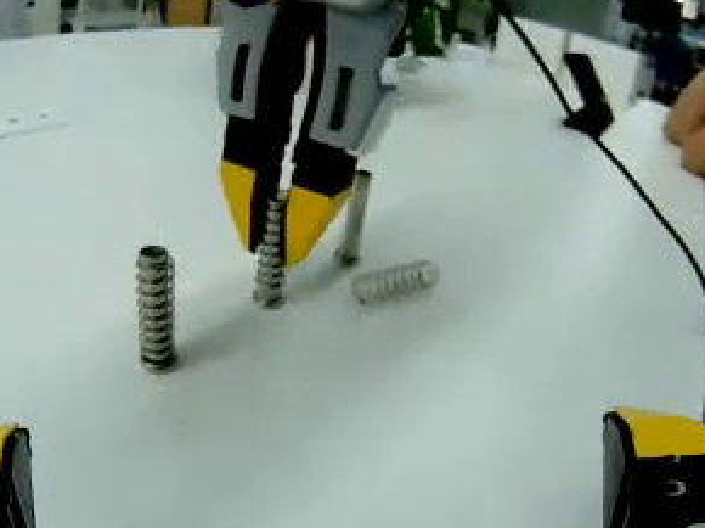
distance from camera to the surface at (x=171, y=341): 0.22 meters
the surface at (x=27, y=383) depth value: 0.19 meters
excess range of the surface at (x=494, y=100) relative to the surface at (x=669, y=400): 0.65 meters
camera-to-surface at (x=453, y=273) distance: 0.33 meters
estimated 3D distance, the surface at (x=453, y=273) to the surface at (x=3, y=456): 0.29 meters
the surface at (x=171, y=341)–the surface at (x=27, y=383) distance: 0.07 meters
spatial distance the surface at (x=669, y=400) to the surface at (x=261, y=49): 0.28 meters
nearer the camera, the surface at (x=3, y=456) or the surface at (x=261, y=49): The surface at (x=3, y=456)
